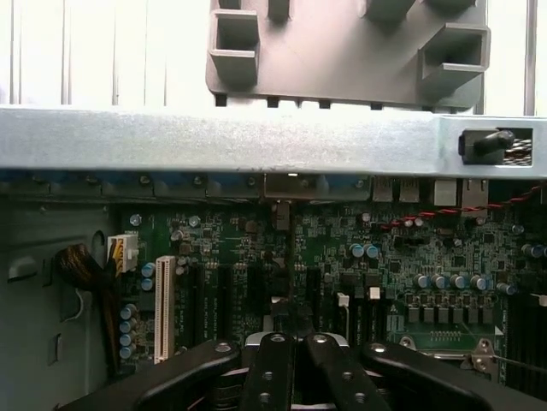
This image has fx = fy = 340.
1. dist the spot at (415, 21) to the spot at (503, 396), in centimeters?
about 26.4 centimeters
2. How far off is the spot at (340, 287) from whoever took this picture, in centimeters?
about 23.7 centimeters
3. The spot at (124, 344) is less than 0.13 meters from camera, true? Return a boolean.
false
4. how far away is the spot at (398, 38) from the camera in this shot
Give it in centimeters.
about 25.4 centimeters
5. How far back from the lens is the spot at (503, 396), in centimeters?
about 7.7 centimeters
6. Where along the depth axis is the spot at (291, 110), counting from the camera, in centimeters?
about 8.7 centimeters
